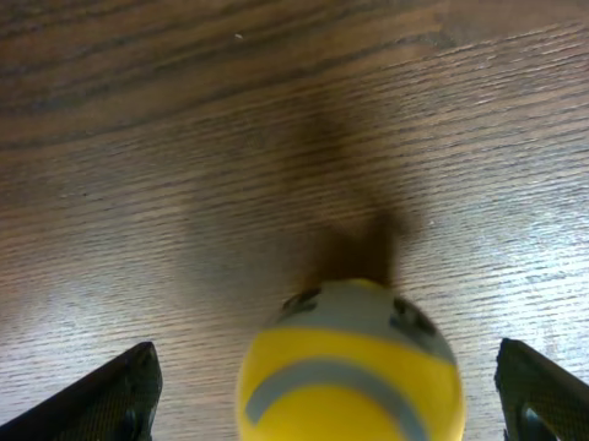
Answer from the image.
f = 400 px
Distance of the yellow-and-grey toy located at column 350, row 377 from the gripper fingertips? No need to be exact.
approx. 1cm
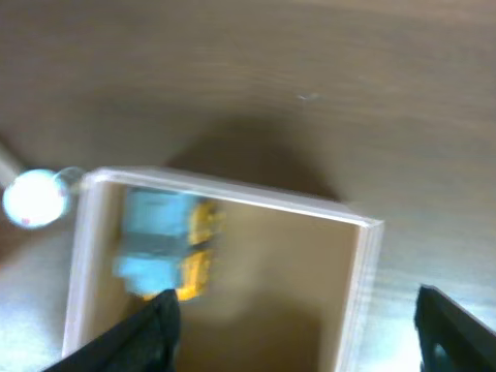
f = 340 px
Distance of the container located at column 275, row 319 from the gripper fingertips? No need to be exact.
approx. 25cm
